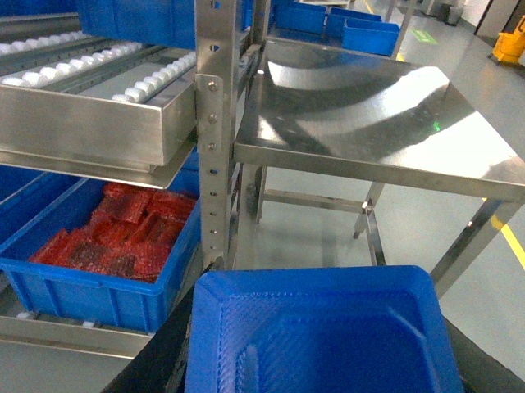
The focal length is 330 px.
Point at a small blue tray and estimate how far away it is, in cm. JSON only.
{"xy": [328, 345], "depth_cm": 6.0}
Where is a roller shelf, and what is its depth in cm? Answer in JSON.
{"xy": [91, 66], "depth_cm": 58.2}
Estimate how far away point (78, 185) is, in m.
0.887
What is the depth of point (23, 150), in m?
0.381
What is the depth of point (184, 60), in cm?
67.1
